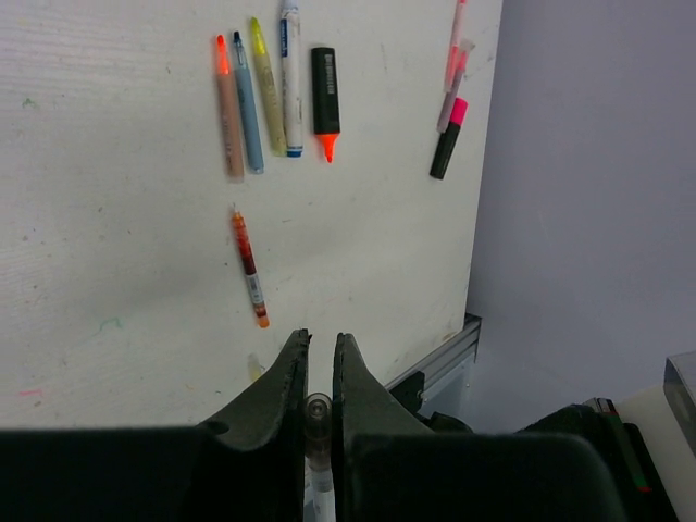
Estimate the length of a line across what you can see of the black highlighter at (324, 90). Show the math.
Actual size: about 9.8 cm
Edge pixels: (323, 47), (327, 161)
Size in the image = sqrt((327 - 323)^2 + (161 - 47)^2) = 114 px
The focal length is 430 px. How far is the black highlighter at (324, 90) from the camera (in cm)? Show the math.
Distance from the camera = focal length * actual size / size in the image = 430 * 9.8 / 114 = 37.0 cm
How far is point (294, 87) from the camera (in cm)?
35.3
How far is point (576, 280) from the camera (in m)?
0.67
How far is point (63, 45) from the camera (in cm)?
24.0
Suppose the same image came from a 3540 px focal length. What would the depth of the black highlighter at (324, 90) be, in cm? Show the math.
Distance from the camera = focal length * actual size / size in the image = 3540 * 9.8 / 114 = 304.3 cm
